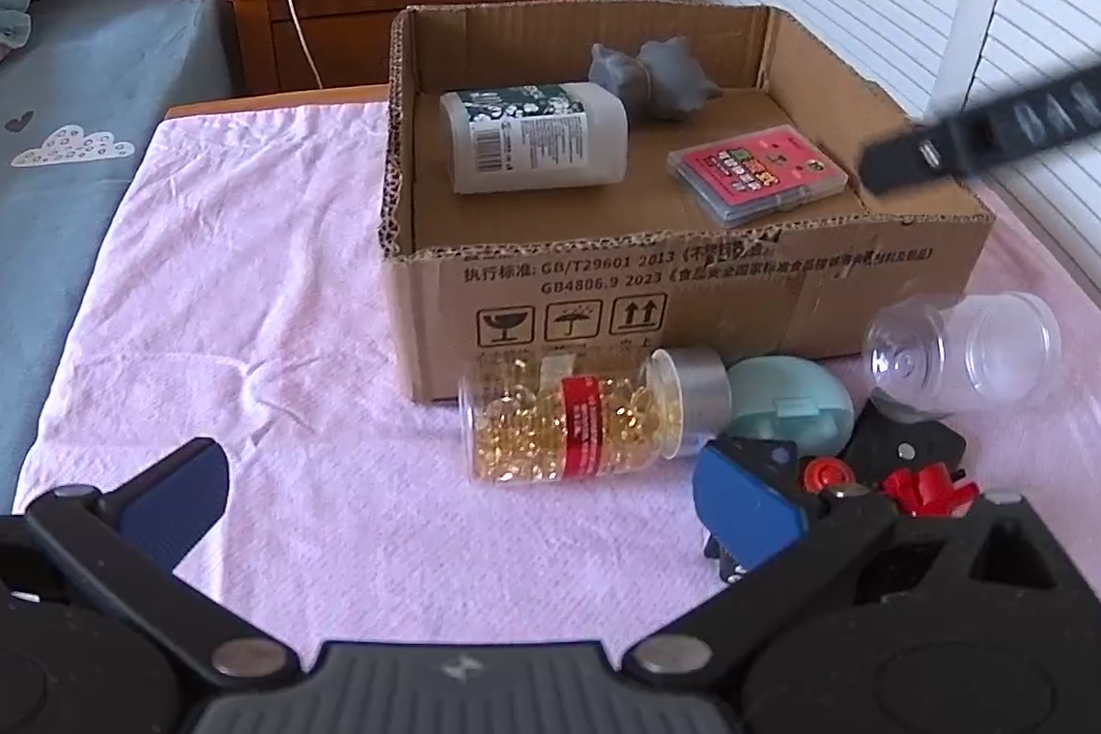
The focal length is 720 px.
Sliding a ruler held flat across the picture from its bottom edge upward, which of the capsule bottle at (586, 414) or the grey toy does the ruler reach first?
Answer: the capsule bottle
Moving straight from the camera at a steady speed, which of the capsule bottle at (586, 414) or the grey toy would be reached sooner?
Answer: the capsule bottle
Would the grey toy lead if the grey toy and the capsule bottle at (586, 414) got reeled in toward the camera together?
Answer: no
